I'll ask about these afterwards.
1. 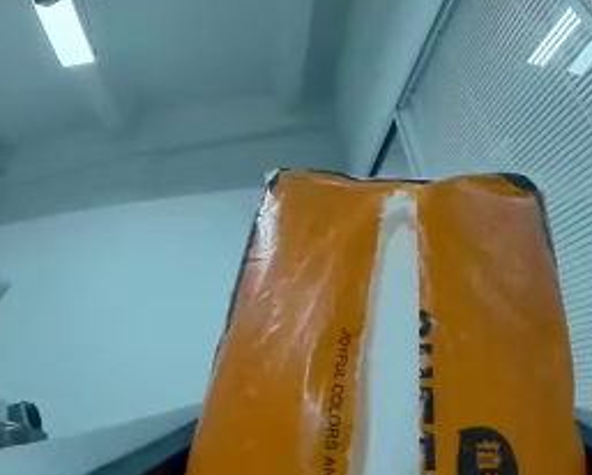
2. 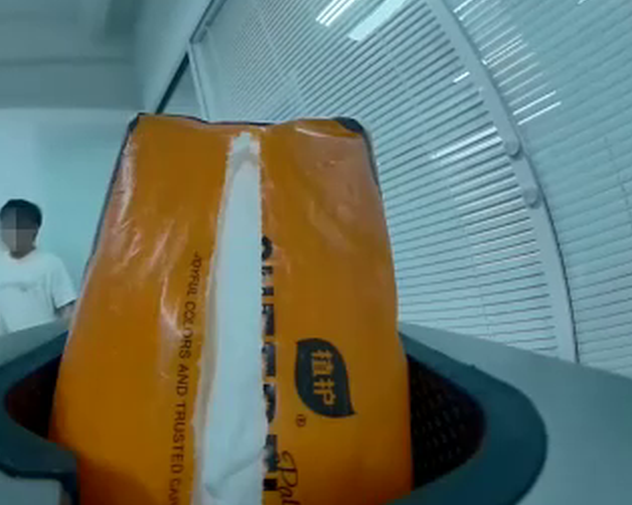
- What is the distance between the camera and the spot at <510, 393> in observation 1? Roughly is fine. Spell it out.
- six centimetres
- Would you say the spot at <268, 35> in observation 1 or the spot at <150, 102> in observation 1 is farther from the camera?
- the spot at <150, 102> in observation 1
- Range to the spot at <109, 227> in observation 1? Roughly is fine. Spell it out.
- two hundred forty-eight centimetres
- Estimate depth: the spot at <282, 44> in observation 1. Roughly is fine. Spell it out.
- two hundred forty centimetres
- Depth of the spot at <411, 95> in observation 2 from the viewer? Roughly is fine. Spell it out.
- sixty-eight centimetres
